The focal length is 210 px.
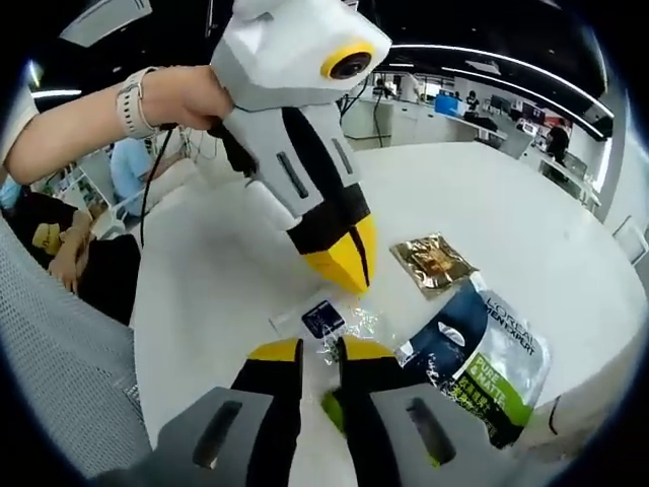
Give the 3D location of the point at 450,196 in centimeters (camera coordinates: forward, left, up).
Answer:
(26.7, -18.8, 6.9)

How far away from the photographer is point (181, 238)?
0.210m

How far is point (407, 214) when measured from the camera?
0.750ft

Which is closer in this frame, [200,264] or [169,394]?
[169,394]

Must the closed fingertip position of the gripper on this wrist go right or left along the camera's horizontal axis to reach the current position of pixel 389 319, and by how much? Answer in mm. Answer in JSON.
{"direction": "right", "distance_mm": 34}

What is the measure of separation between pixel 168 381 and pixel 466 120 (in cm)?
273.2

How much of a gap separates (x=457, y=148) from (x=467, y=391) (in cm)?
68.3

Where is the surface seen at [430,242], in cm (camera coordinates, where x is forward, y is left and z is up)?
(19.0, -10.5, 0.1)

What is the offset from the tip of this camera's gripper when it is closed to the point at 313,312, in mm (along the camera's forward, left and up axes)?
(12, 17, 8)

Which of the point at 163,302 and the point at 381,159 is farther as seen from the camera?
the point at 381,159

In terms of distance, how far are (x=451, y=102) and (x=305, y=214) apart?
9.000 ft

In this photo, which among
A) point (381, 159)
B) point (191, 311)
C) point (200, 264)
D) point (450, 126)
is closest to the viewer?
point (191, 311)

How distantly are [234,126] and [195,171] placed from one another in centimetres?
139.4

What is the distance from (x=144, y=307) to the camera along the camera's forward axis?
0.445 feet

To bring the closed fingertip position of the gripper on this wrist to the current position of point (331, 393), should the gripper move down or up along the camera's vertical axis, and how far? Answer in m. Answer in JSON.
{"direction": "down", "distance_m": 0.027}

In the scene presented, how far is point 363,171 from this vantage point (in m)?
0.326

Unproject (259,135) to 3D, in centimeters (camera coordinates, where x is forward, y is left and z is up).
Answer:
(9.0, 3.0, 5.1)

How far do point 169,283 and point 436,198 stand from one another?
0.330 m

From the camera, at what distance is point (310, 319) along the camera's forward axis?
13.6 centimetres

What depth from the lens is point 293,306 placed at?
0.144 meters

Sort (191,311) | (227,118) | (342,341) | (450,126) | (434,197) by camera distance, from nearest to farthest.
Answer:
(227,118), (342,341), (191,311), (434,197), (450,126)

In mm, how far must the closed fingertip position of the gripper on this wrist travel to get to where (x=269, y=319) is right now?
48

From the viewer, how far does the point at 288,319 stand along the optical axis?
13.6 cm

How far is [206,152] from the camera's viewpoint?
1.258 m

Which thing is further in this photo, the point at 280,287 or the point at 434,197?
the point at 434,197

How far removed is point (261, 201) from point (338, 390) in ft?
0.352

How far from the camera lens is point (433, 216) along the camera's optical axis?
0.740ft
